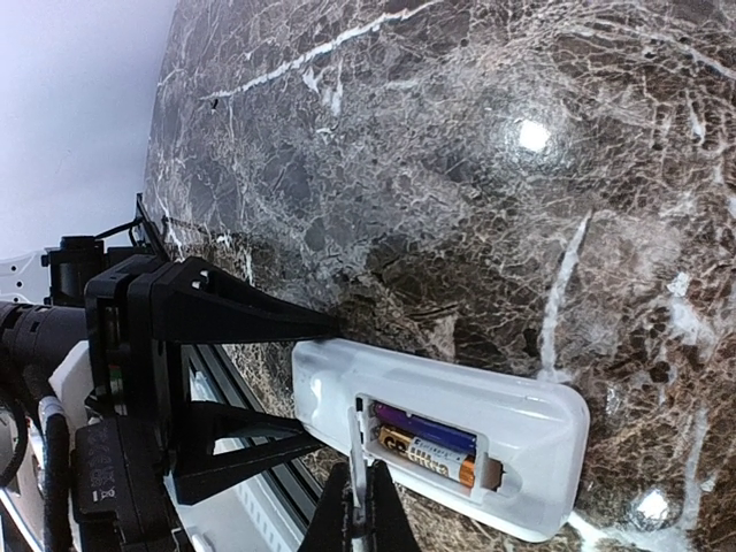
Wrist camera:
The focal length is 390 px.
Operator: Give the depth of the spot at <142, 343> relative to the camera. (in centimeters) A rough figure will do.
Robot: 13 centimeters
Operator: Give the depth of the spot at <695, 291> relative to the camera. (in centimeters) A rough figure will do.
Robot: 7 centimeters
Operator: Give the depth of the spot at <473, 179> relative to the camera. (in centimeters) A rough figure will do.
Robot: 12 centimeters
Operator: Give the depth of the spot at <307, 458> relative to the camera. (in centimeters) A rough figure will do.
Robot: 21 centimeters
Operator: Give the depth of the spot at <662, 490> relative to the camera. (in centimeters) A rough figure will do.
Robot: 7 centimeters
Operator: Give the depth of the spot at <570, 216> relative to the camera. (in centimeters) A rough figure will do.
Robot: 10 centimeters
